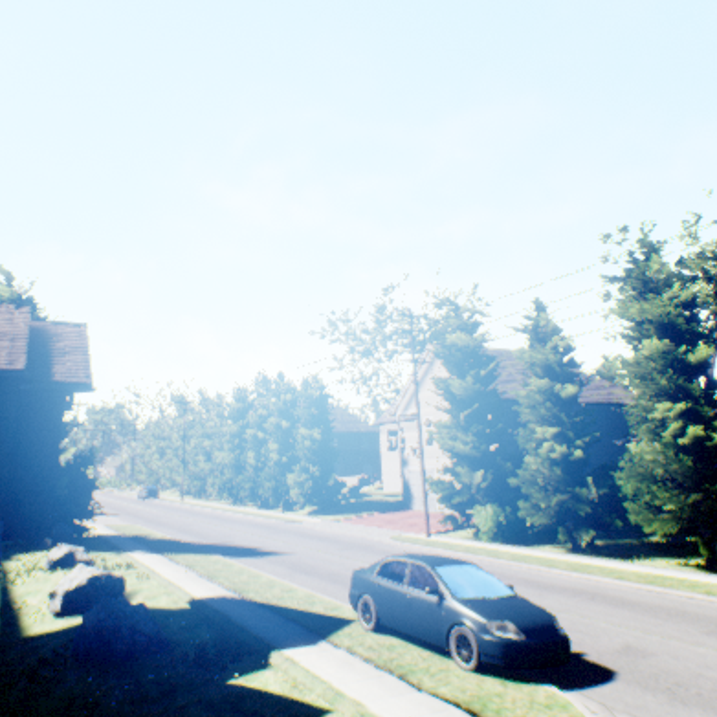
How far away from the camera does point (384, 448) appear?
5665 centimetres

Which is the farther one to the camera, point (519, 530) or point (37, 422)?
point (519, 530)

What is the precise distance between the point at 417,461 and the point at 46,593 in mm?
28502

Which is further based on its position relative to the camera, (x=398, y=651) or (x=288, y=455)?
(x=288, y=455)

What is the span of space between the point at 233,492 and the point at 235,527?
25.0 m

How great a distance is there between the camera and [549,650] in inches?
443

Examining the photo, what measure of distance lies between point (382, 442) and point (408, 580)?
4400 cm

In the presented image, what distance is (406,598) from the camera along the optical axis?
1283cm

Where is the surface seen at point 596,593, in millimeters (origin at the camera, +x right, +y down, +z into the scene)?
(6538, 6506, 18722)

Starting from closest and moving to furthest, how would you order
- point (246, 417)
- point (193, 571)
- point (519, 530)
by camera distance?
point (193, 571) < point (519, 530) < point (246, 417)

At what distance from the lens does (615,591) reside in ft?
62.4

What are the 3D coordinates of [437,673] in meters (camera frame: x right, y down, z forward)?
(1.23, 5.36, 11.16)

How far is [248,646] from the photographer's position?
12854mm

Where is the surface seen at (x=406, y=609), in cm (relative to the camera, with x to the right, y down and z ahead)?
(82, 498, 1279)

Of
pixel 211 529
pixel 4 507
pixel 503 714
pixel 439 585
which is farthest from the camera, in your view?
pixel 211 529

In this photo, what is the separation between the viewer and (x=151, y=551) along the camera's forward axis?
2638 centimetres

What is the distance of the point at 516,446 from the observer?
38400 mm

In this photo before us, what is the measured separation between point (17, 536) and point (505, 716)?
11115 millimetres

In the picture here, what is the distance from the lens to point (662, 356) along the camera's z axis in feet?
74.9

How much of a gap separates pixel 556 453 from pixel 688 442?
5.43 meters

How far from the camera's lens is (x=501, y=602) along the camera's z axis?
1199 centimetres

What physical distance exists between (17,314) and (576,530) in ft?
74.1

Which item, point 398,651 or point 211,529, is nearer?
point 398,651
